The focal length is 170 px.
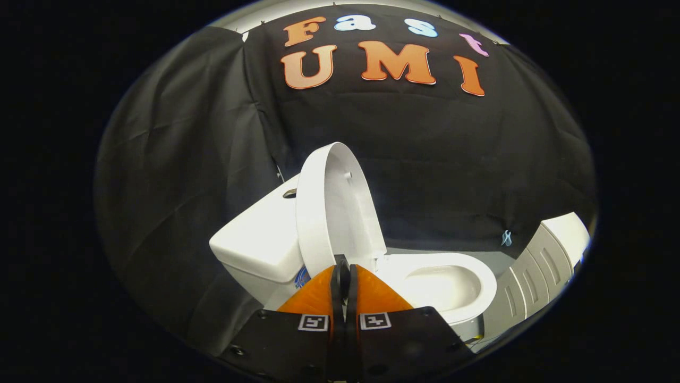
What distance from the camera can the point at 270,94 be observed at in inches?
31.49

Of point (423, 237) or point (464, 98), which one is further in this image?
point (423, 237)

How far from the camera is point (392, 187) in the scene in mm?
969

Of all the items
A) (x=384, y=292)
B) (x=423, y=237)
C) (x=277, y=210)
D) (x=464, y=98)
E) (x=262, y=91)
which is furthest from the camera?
(x=423, y=237)

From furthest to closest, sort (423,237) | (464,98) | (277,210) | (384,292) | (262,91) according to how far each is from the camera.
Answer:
(423,237) > (262,91) > (464,98) > (277,210) > (384,292)

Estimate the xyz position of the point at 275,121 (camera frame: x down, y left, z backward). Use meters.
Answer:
(-0.530, 0.414, -0.884)

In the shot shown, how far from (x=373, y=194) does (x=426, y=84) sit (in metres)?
0.785

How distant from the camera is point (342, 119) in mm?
823

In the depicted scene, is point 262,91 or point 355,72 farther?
point 262,91

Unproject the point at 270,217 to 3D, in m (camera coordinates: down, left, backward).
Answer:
(0.030, 0.102, -0.223)

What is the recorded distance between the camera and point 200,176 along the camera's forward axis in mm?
602

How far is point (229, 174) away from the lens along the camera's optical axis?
2.445 feet

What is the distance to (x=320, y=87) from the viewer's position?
2.447 feet

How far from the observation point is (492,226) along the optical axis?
898 mm

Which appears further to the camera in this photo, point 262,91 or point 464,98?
point 262,91

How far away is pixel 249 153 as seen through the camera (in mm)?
828

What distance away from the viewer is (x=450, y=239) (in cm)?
106.3

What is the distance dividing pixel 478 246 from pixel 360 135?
4.127 ft

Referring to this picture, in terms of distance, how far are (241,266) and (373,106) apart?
35.20 inches

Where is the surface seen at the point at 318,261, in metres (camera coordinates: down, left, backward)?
(0.064, 0.023, -0.144)

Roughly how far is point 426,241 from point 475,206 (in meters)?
0.459

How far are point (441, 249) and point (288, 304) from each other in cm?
135.1

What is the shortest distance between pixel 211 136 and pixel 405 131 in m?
0.984
